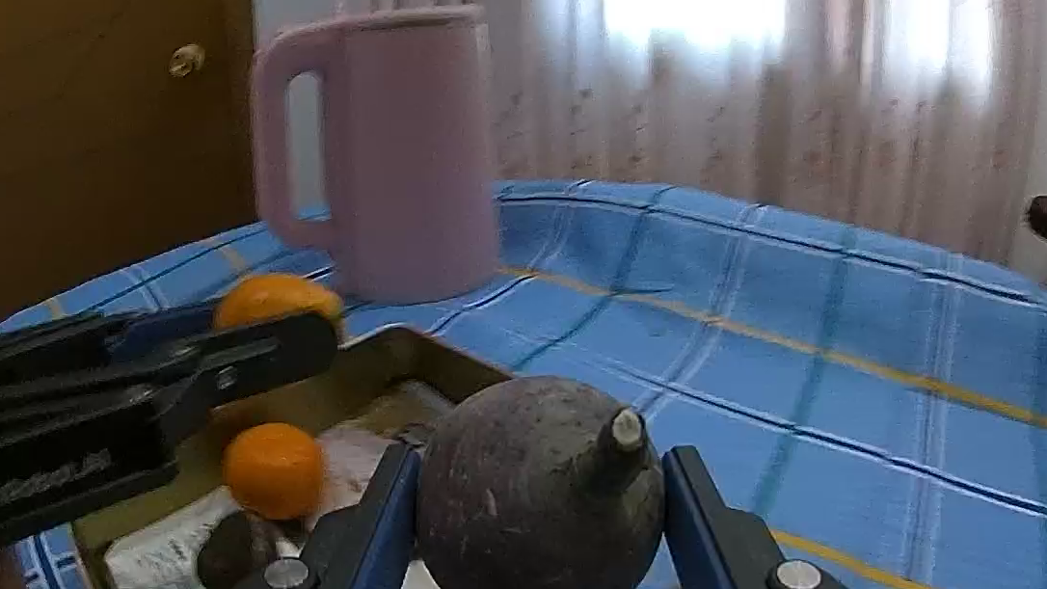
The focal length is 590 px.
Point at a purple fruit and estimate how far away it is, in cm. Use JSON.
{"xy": [543, 484], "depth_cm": 9.3}
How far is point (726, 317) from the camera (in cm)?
38.6
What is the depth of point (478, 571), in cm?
9.3
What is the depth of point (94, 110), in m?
0.78
